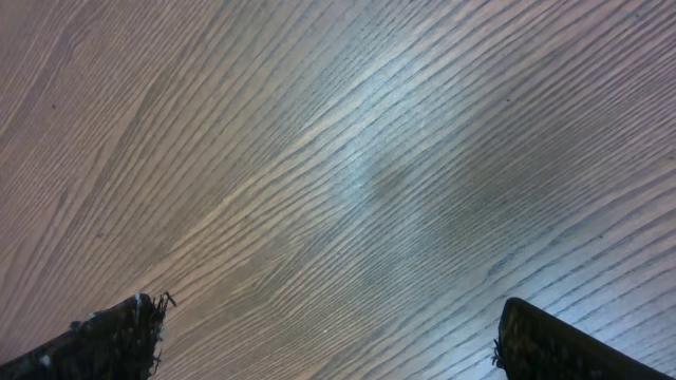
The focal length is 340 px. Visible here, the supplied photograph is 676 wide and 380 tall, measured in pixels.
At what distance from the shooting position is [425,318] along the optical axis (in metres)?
0.26

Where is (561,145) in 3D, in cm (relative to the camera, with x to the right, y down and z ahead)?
(14.6, -2.8, 21.9)

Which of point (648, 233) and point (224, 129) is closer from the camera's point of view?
point (648, 233)

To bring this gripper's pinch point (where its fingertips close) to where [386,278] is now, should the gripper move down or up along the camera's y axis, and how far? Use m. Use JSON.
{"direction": "down", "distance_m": 0.035}

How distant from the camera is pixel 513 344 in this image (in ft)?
0.29

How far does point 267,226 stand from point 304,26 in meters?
0.16

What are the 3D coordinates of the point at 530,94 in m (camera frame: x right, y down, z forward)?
(0.126, -0.061, 0.220)

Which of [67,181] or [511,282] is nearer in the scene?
[511,282]

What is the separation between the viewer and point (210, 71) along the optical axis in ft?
0.92

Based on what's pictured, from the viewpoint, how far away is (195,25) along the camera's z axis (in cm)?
27.8

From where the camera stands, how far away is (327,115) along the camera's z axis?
259 mm

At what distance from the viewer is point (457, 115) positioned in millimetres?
234

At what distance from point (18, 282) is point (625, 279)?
582 mm

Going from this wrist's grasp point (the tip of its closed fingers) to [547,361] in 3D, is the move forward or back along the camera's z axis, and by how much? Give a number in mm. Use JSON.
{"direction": "back", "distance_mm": 19}

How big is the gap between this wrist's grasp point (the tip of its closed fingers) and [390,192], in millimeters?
169

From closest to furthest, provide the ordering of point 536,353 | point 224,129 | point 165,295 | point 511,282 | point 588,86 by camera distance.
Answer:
point 536,353
point 588,86
point 511,282
point 224,129
point 165,295

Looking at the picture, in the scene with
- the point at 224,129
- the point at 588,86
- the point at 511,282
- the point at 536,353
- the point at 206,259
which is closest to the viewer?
the point at 536,353

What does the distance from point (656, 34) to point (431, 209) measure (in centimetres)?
16.5

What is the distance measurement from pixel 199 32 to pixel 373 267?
23.6 cm

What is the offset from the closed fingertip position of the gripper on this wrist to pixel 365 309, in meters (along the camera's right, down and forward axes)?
(0.025, 0.063, 0.181)

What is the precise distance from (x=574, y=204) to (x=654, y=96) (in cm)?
7.6

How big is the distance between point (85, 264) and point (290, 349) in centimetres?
23.9

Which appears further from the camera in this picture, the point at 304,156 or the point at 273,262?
the point at 273,262

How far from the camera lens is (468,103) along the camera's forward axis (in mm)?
231

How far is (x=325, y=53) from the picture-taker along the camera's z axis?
252mm

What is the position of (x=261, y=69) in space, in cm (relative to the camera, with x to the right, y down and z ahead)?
(-5.8, -9.3, 26.8)

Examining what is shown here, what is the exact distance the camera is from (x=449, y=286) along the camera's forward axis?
25.4cm
